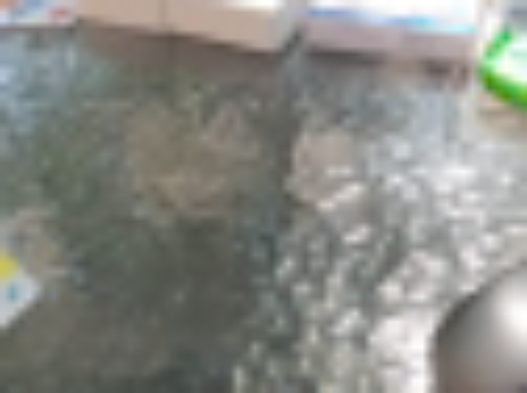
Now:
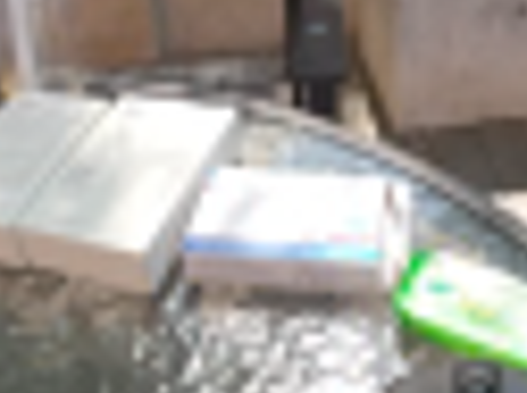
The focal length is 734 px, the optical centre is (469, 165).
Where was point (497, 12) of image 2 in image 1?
out of view
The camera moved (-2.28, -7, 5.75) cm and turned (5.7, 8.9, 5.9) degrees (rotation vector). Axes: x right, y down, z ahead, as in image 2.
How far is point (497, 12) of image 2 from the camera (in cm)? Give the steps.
In image 1: out of view, so can't triangulate
Estimated depth ≈ 164.5 cm
